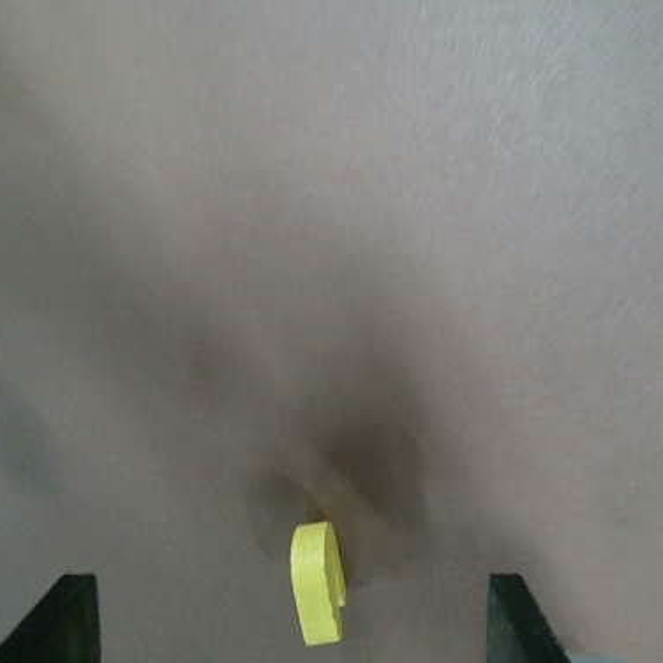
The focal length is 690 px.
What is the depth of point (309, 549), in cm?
15.2
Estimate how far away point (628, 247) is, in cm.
15.5
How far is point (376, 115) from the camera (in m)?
0.15
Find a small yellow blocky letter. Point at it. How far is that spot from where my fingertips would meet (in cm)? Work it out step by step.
Where the fingertips would meet: pixel (294, 590), depth ≈ 16.4 cm
Small yellow blocky letter: pixel (318, 570), depth ≈ 15.0 cm
Ahead = object depth - fingertip depth = 15.0 - 16.4 = -1.4 cm
Right of the fingertips ≈ 0.6 cm
Down from the fingertips ≈ -1.0 cm
Straight-line distance = √(ahead² + right² + down²) = √((-1.4)² + 0.6² + (-1.0)²) = 1.8 cm
